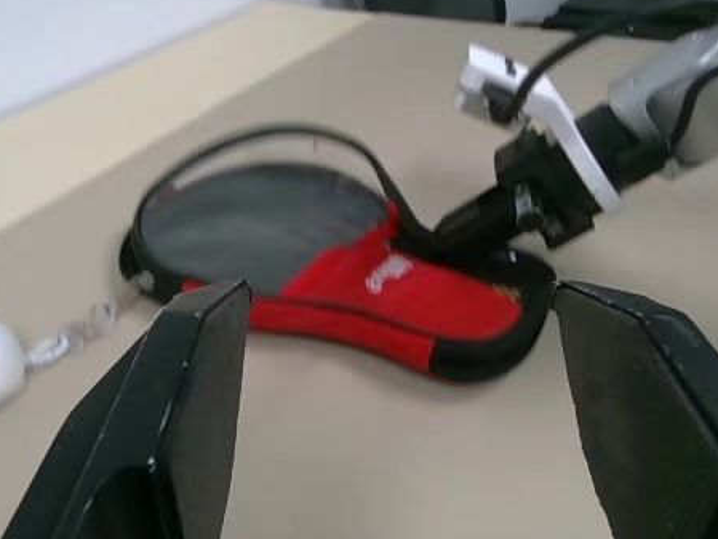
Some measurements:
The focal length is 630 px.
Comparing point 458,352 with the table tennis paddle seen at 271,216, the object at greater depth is the table tennis paddle seen at 271,216.
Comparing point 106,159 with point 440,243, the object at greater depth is point 106,159.
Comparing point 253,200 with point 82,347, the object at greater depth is point 253,200.
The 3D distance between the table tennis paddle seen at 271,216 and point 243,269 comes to 56 millimetres.
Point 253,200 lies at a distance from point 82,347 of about 142 millimetres.
